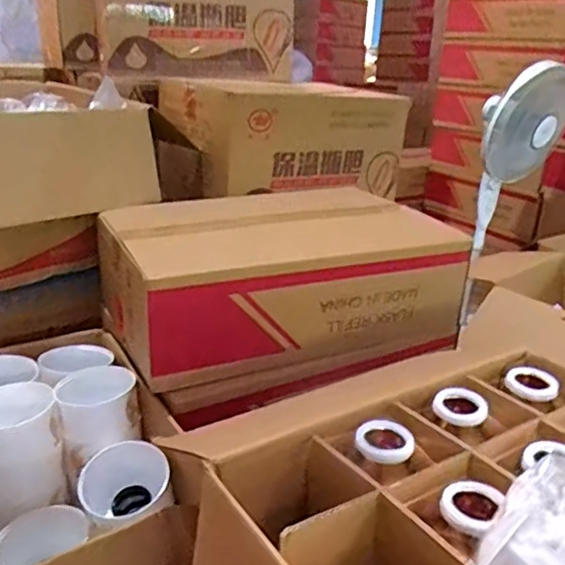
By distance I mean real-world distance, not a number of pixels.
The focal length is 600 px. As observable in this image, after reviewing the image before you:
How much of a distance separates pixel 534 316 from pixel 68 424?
4.116ft

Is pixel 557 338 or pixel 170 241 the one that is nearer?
pixel 170 241

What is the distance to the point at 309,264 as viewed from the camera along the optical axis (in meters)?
1.088

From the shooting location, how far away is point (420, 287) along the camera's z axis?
1.186 meters

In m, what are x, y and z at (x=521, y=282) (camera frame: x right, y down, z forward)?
(0.751, 0.001, 1.869)

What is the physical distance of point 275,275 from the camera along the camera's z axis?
105.1cm

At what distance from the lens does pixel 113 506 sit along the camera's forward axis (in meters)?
1.003

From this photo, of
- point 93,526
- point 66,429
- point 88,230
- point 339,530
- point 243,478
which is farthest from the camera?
point 88,230

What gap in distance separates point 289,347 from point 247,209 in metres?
0.402

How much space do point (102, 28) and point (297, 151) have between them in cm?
73.7

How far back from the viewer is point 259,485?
2.044ft

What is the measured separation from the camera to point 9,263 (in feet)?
3.890

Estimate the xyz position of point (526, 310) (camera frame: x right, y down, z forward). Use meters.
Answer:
(0.686, 0.079, 1.671)

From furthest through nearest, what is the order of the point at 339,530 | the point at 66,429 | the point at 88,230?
the point at 88,230, the point at 66,429, the point at 339,530

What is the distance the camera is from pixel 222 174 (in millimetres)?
1445

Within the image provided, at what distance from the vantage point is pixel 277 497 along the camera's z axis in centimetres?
63.9

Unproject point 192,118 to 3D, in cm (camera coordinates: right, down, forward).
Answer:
(-23.8, -43.1, 157.1)

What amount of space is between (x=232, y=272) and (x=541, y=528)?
761 mm

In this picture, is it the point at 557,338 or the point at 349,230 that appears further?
the point at 557,338

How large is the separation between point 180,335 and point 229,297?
0.106m

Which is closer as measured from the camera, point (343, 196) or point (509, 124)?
point (343, 196)

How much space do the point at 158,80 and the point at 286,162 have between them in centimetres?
49.0

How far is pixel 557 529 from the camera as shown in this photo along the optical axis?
30.5cm
